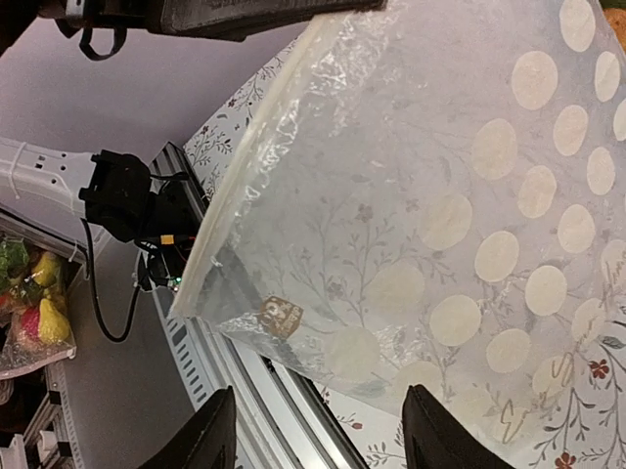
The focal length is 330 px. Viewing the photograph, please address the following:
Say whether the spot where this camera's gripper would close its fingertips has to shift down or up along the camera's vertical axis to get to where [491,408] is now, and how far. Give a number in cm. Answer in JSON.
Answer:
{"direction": "down", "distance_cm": 7.7}

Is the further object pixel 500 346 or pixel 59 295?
pixel 59 295

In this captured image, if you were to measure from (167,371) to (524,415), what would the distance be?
376mm

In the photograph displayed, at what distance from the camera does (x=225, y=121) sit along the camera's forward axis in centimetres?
49.3

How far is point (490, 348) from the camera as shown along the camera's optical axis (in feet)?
0.70

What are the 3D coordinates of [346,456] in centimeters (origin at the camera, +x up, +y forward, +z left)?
(-18.5, 23.2, -2.7)

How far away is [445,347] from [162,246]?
0.35 meters

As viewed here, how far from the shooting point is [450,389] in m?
0.22

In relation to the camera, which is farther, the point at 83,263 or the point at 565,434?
the point at 83,263

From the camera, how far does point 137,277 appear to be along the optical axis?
1.484ft

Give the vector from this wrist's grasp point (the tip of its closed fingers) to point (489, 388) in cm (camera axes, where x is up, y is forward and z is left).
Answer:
(-6.2, 11.0, -12.7)

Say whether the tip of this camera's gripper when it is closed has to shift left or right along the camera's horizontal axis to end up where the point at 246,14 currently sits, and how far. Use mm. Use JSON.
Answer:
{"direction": "left", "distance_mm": 25}

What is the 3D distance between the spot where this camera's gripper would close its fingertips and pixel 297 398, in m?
0.20

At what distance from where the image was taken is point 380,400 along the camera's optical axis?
23.9 cm

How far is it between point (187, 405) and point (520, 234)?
1.235ft

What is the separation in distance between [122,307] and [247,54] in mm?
471

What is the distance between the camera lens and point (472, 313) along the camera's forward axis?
0.760 ft

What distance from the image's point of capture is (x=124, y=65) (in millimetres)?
429

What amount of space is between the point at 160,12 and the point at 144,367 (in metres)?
0.42

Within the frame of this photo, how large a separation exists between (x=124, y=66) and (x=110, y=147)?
151 mm

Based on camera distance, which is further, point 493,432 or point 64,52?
point 64,52

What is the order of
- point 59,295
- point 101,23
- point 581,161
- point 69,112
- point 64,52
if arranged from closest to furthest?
point 101,23 < point 581,161 < point 64,52 < point 69,112 < point 59,295

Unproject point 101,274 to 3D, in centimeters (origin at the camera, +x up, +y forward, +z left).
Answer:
(-7.5, 52.0, 38.9)

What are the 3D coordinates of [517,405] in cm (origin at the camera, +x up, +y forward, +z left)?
(-12.5, 18.8, -14.7)

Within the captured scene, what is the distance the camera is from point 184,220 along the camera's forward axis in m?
0.41

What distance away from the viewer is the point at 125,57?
0.42 metres

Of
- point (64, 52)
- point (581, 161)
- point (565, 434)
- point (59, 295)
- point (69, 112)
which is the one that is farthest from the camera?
point (59, 295)
